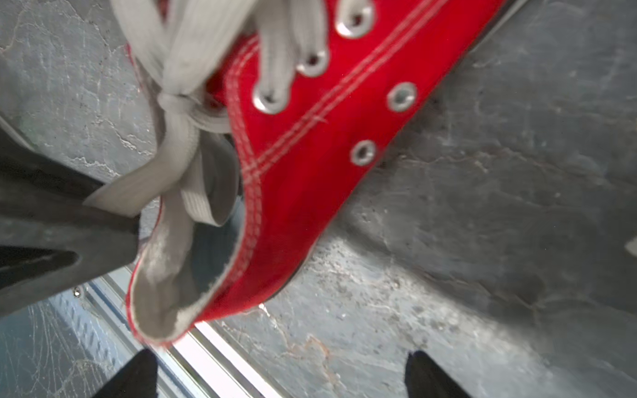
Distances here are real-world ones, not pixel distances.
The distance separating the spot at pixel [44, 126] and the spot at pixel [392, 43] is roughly 31.9 cm.
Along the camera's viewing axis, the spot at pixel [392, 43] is 8.0 cm out.
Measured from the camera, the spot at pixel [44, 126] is 25.3 cm away.
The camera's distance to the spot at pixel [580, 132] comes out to 11.4 cm.
